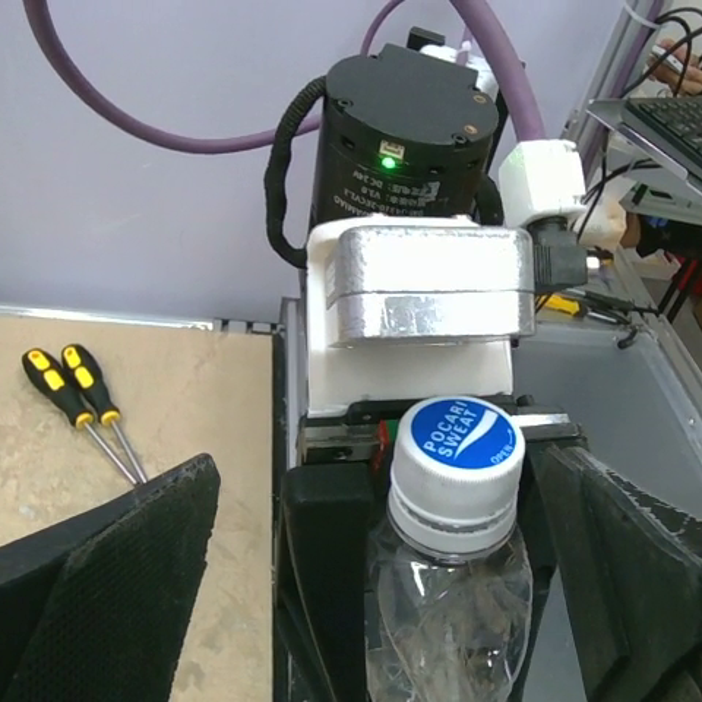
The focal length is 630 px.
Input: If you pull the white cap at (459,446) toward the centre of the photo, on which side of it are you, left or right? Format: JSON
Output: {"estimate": "left"}
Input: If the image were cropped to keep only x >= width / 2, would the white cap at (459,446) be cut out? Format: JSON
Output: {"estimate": "no"}
